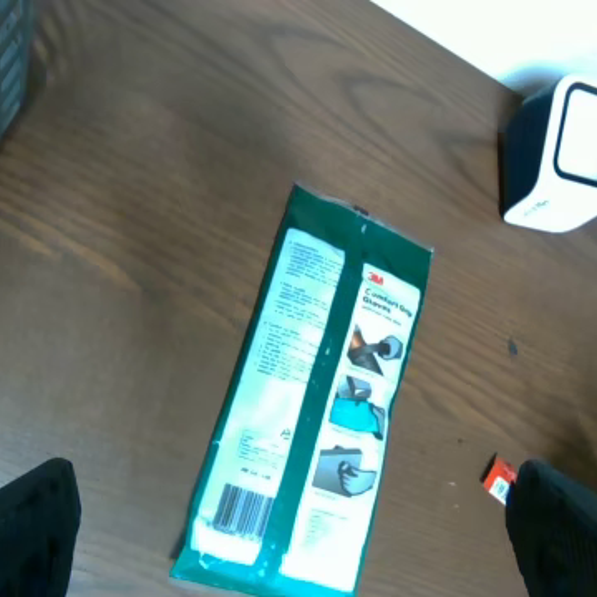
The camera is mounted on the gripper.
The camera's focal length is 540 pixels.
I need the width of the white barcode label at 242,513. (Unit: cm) 3 centimetres.
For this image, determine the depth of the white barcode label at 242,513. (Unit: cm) 37 centimetres.
